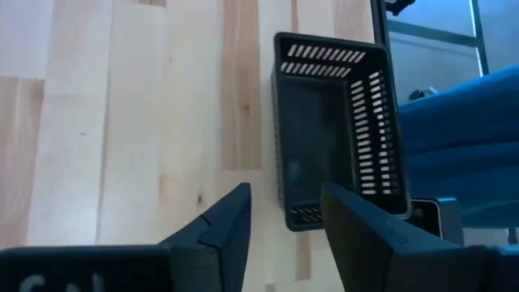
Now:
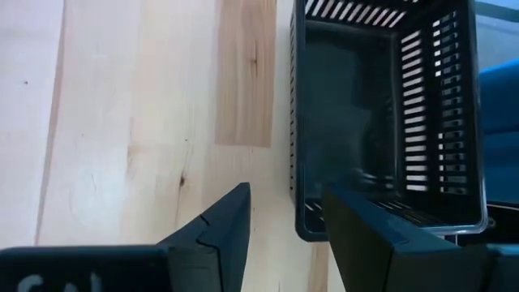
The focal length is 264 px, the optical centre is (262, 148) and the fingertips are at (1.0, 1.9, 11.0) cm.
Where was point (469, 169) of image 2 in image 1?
[398, 176]
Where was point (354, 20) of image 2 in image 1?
[316, 74]
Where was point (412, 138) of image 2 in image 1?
[363, 156]
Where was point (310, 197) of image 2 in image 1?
[293, 204]
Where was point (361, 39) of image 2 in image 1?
[322, 85]
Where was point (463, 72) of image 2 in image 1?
[389, 111]
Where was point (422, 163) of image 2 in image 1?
[370, 174]
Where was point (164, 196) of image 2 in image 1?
[187, 211]
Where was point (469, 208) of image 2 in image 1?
[400, 202]
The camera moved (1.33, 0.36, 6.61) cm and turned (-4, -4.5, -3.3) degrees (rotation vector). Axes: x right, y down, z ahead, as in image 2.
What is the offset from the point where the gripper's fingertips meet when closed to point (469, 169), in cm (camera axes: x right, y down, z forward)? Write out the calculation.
Same point in image 1: (398, 176)
Lens distortion: small
Corrected for the turn = (398, 176) rotated by (4, 4.5, 3.3) degrees = (423, 167)
Shift in x = 423 - 469 = -46 px
Pixels from centre = 423 - 262 = 161 px
Depth = (focal length * move right - pixels from centre * move ahead) / shift = (264 * 1.33 - 161 * 6.61) / (-46) = (351.12 - 1064.21) / (-46) = -713.09 / (-46) = 15.5 cm
Right of the camera: about 12.4 cm
Down from the camera: about 1.2 cm
Offset = (right, down, depth) - fingertips = (12.4, 1.2, 15.5) - (1.0, 1.9, 11.0) = (11.4, -0.7, 4.5) cm
Would the fingertips close on that exact spot? no
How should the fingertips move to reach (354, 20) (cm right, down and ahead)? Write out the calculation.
Same point in image 1: (316, 74)
Lens distortion: small
Corrected for the turn = (316, 74) rotated by (4, 4.5, 3.3) degrees = (344, 56)
Shift in y = 56 - 20 = 36 px
Pixels from centre = 56 - 148 = -92 px
Depth = (focal length * move down - pixels from centre * move ahead) / shift = (264 * 0.36 - (-92) * 6.61) / 36 = (95.04 - (-608.12)) / 36 = 703.16 / 36 = 19.5 cm
Right of the camera: about 6.9 cm
Down from the camera: about -9.6 cm
Offset = (right, down, depth) - fingertips = (6.9, -9.6, 19.5) - (1.0, 1.9, 11.0) = (5.9, -11.5, 8.5) cm
Would the fingertips close on that exact spot? no
